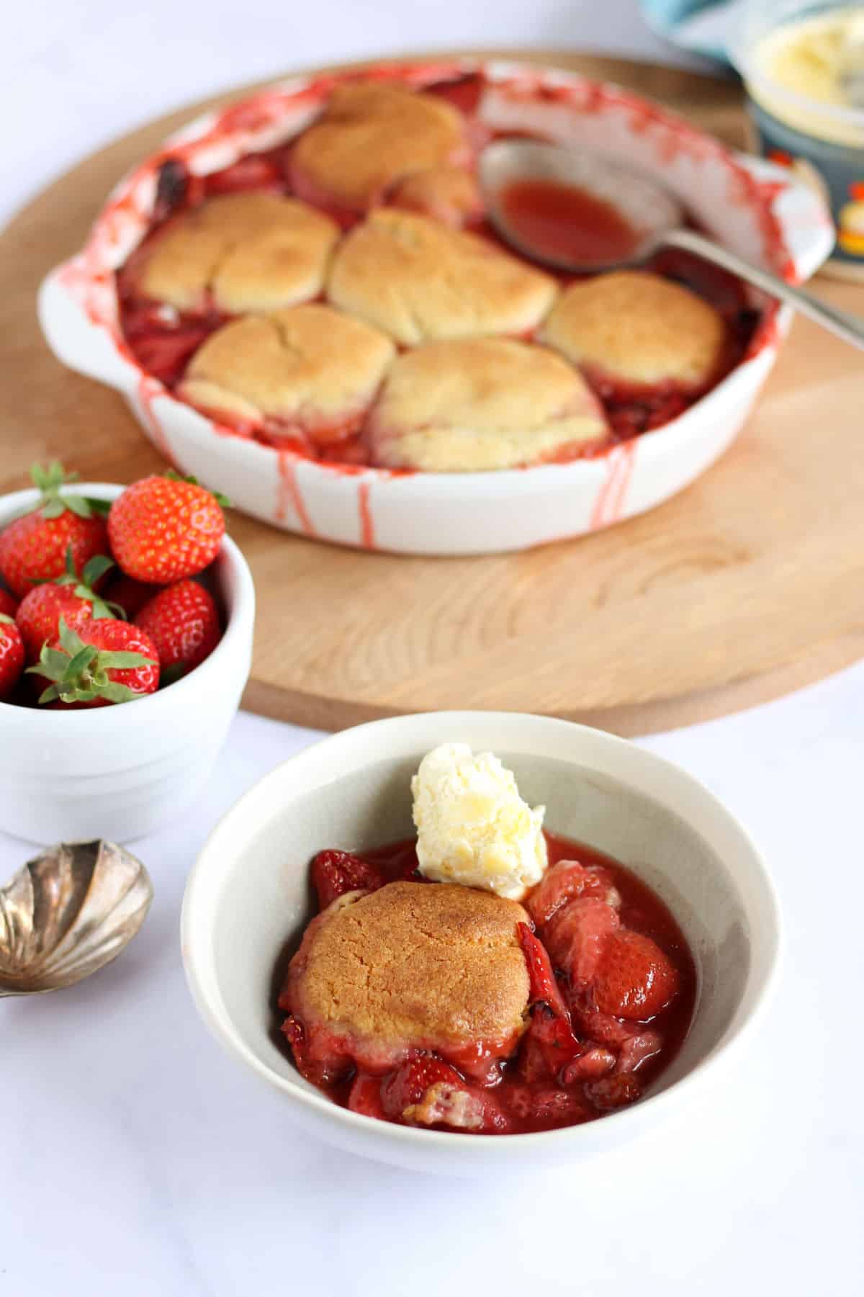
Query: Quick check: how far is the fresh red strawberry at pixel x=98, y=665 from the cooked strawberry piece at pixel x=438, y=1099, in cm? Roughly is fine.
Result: About 15 centimetres.
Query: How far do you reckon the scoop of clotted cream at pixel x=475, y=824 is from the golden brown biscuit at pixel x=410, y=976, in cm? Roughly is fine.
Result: About 5 centimetres.
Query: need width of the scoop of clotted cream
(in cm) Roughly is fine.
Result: About 3 centimetres.
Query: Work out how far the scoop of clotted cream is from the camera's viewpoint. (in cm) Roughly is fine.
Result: About 56 centimetres.
